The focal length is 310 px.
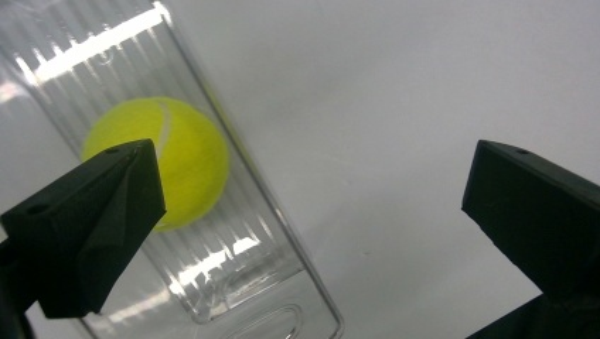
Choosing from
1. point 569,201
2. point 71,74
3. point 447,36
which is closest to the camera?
point 569,201

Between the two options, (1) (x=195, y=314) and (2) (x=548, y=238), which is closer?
(2) (x=548, y=238)

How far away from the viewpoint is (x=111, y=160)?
2.63 inches

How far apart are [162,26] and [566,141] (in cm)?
29.8

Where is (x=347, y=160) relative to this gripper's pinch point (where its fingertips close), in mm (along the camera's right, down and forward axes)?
(28, -2, 103)

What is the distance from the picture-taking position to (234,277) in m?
0.21

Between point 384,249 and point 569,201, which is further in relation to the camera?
point 384,249

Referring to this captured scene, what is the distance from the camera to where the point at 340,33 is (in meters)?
0.20

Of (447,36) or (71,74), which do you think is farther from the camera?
(447,36)

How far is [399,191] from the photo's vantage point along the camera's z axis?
221 millimetres

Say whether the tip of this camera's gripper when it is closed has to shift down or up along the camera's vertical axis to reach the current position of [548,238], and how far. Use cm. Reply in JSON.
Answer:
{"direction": "down", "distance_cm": 2.0}

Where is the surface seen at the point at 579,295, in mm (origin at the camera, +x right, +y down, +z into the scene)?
(58, 26, 63)

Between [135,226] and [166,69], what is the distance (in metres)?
0.14

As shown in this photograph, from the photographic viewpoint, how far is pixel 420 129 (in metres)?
0.21

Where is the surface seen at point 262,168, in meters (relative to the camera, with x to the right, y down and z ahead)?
(-0.025, -0.001, 0.203)

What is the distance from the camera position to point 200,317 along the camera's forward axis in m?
0.21

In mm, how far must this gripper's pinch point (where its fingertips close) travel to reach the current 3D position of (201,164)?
55

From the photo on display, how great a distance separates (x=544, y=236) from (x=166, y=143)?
0.13 meters

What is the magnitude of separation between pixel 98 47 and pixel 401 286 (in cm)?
25.9

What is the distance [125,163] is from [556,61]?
282mm

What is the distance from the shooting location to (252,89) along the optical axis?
193 millimetres

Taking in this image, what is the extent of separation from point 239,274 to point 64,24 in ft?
0.61

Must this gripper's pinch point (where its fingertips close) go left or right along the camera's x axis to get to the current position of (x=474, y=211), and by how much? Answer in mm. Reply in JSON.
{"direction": "right", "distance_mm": 46}

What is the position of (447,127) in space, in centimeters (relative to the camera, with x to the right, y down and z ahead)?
(10.5, -3.0, 21.7)

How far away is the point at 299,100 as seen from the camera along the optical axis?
0.652 ft

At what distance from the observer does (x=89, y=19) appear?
17.3 centimetres

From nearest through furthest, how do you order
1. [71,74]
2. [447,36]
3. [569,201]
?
[569,201] < [71,74] < [447,36]
